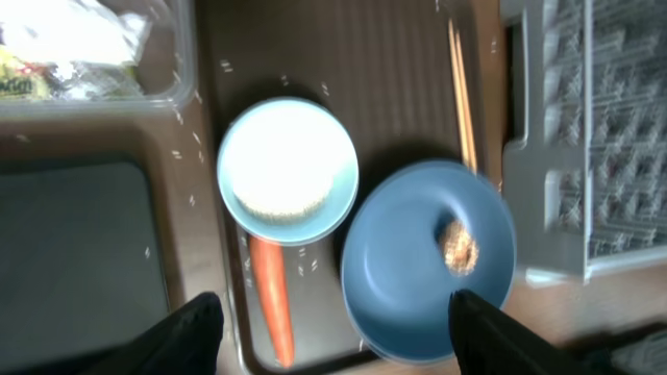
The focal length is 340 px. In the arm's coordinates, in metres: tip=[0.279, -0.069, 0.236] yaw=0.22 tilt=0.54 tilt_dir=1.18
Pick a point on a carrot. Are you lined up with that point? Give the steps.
Carrot: pixel (265, 250)
Where the gripper would land: (255, 221)
Offset right in the image ≈ 0.009 m
Offset up in the image ≈ -0.028 m
Image right, in the arm's axes = (cos(yaw), sin(yaw)) = (cos(0.22), sin(0.22)) = (0.976, 0.218)
Image up, in the arm's axes = (-sin(yaw), cos(yaw)) = (-0.218, 0.976)
Move = offset right × image right + offset up × image up = 0.009 × (0.976, 0.218) + (-0.028) × (-0.218, 0.976) = (0.015, -0.025) m
Goal = tip + move = (0.279, -0.069) + (0.015, -0.025) = (0.294, -0.094) m
Length of the move = √(0.015² + (-0.025)²) = 0.029 m
Lined up (within 0.02 m)? 0.029 ≥ 0.02, so no
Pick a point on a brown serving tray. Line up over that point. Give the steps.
Brown serving tray: pixel (348, 53)
Where the gripper would land: (255, 221)
Offset right in the image ≈ 0.093 m
Offset up in the image ≈ 0.166 m
Image right, in the arm's axes = (cos(yaw), sin(yaw)) = (cos(0.22), sin(0.22)) = (0.976, 0.218)
Image up, in the arm's axes = (-sin(yaw), cos(yaw)) = (-0.218, 0.976)
Move = offset right × image right + offset up × image up = 0.093 × (0.976, 0.218) + 0.166 × (-0.218, 0.976) = (0.055, 0.182) m
Goal = tip + move = (0.279, -0.069) + (0.055, 0.182) = (0.334, 0.113) m
Length of the move = √(0.055² + 0.182²) = 0.190 m
Lined up to begin with (within 0.02 m)? 0.190 ≥ 0.02, so no
